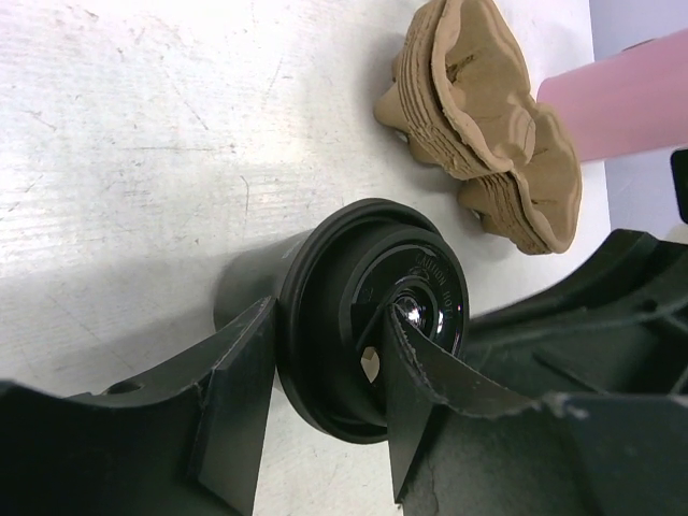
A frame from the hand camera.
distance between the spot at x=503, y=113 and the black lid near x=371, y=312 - 8.6 in
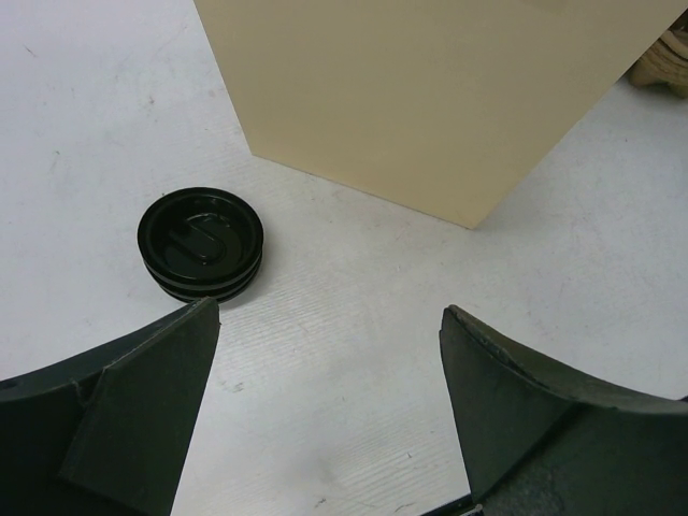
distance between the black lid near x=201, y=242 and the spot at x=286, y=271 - 2.9 in
